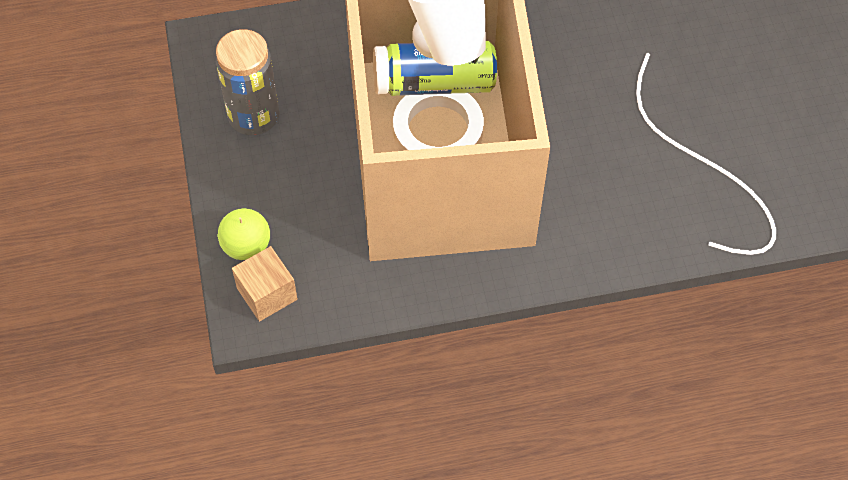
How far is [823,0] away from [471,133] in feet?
1.73

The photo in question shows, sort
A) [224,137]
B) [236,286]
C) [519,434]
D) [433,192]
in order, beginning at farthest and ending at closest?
1. [519,434]
2. [224,137]
3. [236,286]
4. [433,192]

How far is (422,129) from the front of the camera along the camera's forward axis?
5.773 feet

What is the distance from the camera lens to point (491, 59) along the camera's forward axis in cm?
171.1

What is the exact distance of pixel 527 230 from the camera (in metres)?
1.65

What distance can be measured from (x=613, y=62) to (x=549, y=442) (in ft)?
3.01

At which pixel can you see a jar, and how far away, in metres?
(428, 74), 1.704 metres

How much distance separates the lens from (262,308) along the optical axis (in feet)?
5.29

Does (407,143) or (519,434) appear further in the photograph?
(519,434)

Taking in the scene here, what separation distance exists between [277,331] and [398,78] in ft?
1.12

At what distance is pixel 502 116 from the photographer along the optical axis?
69.65 inches

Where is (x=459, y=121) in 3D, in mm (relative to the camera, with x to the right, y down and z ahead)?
(45, -150, 1765)

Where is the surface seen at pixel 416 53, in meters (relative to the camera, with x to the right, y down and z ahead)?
(-0.009, -0.227, 1.705)

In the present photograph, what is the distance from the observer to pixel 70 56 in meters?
2.92

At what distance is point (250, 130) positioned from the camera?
5.715 ft

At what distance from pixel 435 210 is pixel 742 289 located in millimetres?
1239

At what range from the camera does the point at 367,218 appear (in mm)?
1582
